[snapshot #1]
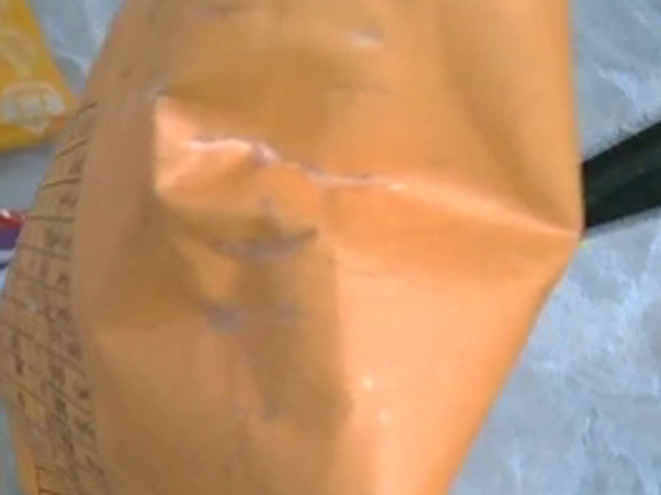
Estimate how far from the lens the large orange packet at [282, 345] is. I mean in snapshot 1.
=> approximately 6.7 cm
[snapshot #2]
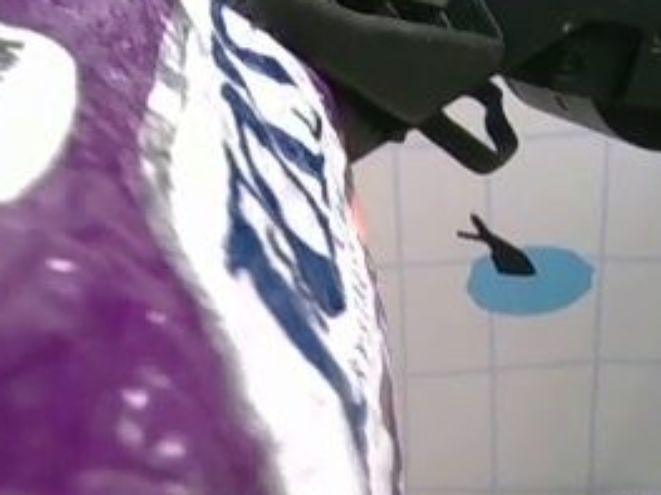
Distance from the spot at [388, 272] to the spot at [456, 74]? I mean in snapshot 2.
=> approximately 53.4 cm
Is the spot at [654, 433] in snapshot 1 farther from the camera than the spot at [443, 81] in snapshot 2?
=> yes
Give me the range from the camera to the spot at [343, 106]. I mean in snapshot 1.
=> approximately 7.0 cm
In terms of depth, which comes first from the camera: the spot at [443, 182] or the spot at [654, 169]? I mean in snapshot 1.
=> the spot at [443, 182]
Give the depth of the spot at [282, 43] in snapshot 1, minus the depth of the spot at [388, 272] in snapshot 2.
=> -63.2 cm
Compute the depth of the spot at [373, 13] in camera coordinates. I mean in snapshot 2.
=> approximately 15.9 cm
